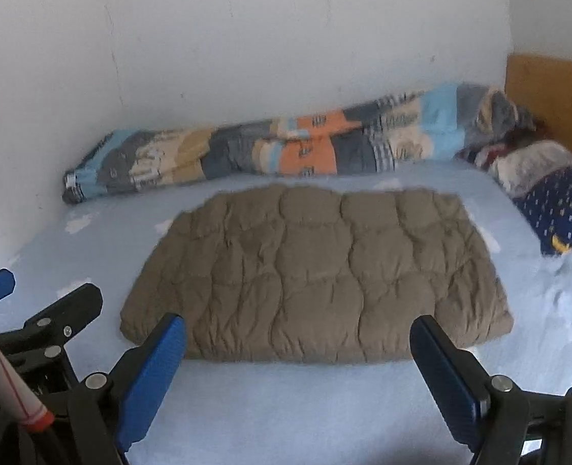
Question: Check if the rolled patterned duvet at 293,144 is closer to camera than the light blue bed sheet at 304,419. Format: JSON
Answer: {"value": false}

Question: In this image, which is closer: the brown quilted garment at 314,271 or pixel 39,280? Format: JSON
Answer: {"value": "brown quilted garment at 314,271"}

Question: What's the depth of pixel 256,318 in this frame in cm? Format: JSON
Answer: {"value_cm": 36}

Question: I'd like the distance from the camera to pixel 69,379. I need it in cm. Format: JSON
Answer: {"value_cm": 9}

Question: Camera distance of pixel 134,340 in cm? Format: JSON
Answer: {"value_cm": 39}

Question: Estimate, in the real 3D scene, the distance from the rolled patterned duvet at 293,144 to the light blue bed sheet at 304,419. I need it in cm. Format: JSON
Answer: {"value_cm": 82}

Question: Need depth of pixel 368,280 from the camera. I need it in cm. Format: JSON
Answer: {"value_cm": 39}

